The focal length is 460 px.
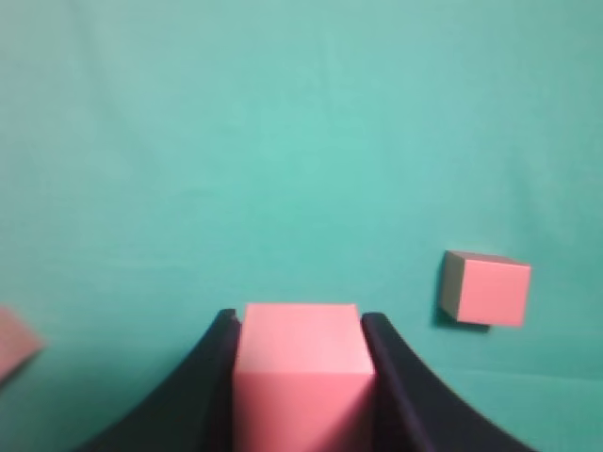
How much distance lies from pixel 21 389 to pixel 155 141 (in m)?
0.15

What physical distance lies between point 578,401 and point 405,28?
0.22 m

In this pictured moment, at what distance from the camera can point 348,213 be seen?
23.8 centimetres

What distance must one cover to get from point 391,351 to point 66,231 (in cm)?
19.7

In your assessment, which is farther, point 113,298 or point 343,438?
point 113,298

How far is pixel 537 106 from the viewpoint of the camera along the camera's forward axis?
0.23 m

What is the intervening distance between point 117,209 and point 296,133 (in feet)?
0.32

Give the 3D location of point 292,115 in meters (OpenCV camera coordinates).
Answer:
(-0.006, -0.047, 0.231)

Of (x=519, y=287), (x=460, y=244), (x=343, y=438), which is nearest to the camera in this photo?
(x=343, y=438)

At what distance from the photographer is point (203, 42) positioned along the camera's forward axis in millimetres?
226

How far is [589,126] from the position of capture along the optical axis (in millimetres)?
234

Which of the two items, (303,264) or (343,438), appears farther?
(303,264)

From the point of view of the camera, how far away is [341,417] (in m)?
0.09

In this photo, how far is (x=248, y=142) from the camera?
23.3 cm

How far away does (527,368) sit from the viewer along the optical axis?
9.79 inches

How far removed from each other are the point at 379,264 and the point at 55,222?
16.6cm

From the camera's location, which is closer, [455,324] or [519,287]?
[519,287]

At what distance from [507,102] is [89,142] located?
0.21 m

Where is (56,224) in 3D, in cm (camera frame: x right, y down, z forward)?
(-12.4, 0.8, 23.4)

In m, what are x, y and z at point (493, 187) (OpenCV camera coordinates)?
(0.096, -0.011, 0.236)

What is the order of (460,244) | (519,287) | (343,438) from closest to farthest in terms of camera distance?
(343,438) < (519,287) < (460,244)

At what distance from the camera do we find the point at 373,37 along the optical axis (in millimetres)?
227

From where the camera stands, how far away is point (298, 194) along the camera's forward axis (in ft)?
0.78
